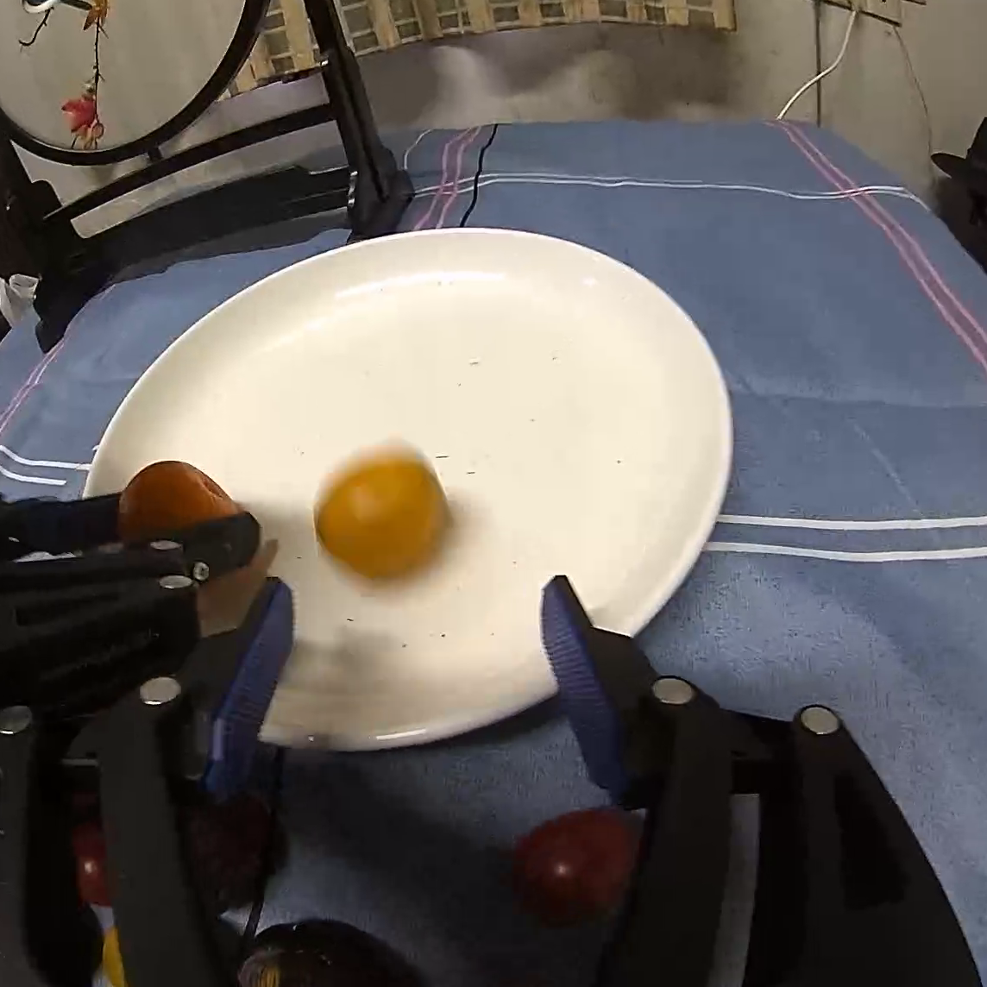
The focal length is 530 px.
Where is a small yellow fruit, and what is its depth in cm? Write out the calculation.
Location: (380, 518)
Edge pixels: (323, 546), (440, 488)
Span in the image = √((440 − 323)² + (546 − 488)²) = 131 px
True span ≈ 4.0 cm
Distance = focal length × true span ÷ span in the image = 530 × 4.0 ÷ 131 = 16.2 cm
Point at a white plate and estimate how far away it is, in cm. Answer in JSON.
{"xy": [562, 397], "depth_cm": 20.7}
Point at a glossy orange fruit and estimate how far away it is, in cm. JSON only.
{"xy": [168, 498], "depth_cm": 16.2}
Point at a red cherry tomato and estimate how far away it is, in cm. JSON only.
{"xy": [571, 868], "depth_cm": 8.8}
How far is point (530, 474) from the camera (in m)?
0.19
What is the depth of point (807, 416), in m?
0.18
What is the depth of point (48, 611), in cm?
7.8
